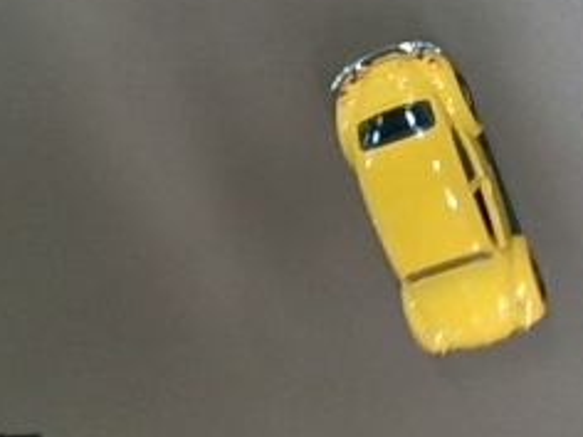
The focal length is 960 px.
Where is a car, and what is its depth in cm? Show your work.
Location: (413, 141)
Endpoints: (378, 50), (492, 345)
Apparent size = sqrt((492 - 378)^2 + (345 - 50)^2) = 316 px
True size: about 10.7 cm
Distance from the camera = focal length * true size / apparent size = 960 * 10.7 / 316 = 32.5 cm
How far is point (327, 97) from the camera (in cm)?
34.3
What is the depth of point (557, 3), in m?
0.327
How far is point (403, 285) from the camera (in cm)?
32.3
